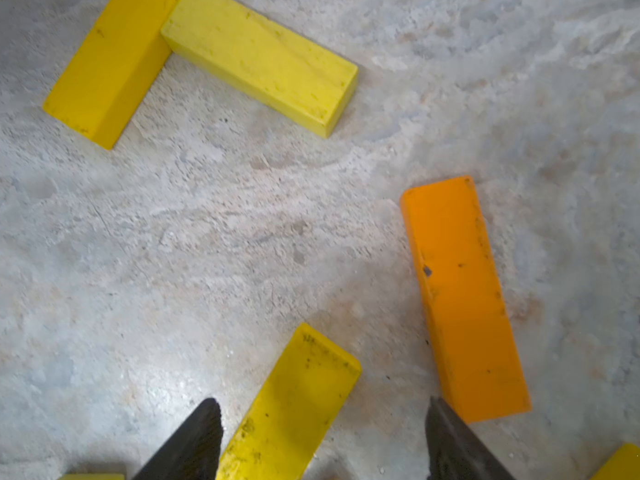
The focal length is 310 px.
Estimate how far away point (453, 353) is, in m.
0.120
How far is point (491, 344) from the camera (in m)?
0.120
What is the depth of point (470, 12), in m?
0.156
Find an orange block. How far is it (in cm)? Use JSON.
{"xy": [463, 300], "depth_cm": 12.2}
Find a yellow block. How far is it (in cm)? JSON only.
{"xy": [287, 420], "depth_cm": 12.1}
